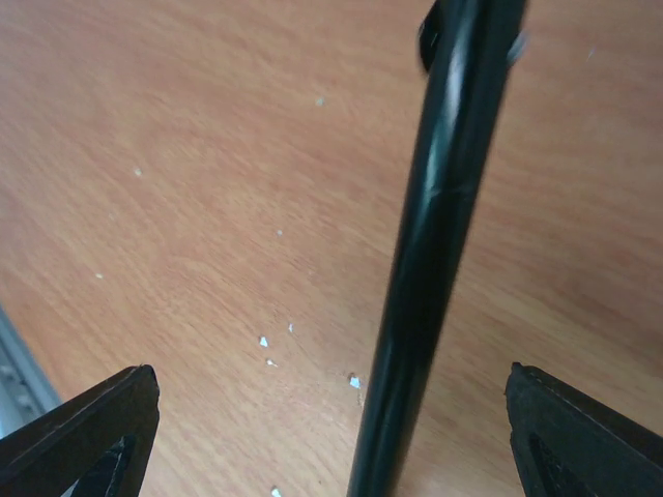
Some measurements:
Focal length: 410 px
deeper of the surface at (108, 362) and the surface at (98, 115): the surface at (98, 115)
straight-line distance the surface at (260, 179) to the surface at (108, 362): 0.125 meters
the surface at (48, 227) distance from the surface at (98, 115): 0.078 meters
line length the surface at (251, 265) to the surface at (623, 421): 0.142 meters
